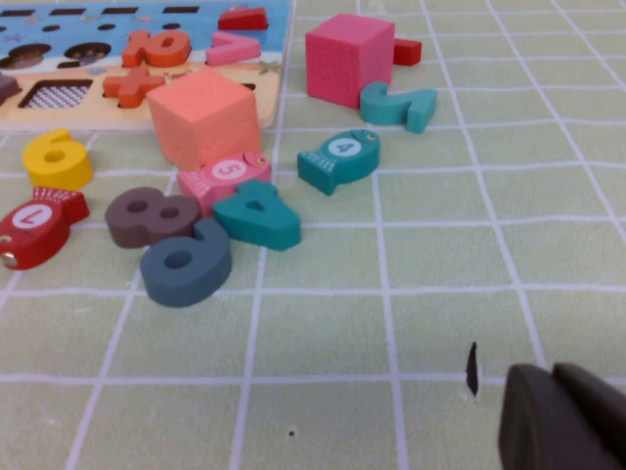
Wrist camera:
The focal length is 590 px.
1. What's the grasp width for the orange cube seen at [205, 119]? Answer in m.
0.051
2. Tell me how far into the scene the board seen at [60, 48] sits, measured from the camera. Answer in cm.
40.0
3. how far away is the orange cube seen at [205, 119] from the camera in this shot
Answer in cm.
26.0
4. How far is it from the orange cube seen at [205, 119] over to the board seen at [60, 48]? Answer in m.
0.200
